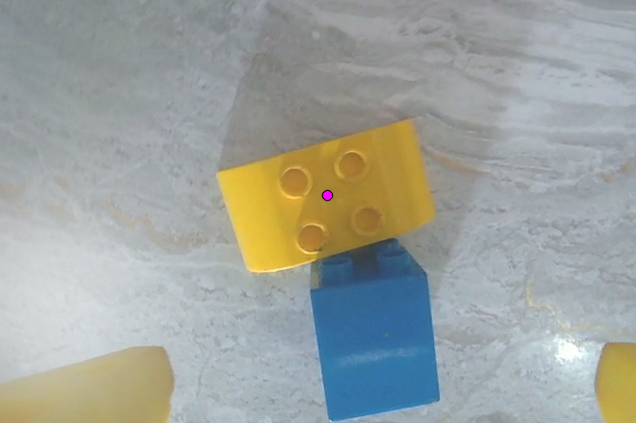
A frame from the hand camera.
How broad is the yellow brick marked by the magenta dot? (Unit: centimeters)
3 cm
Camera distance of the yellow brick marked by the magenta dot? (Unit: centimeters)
13 cm
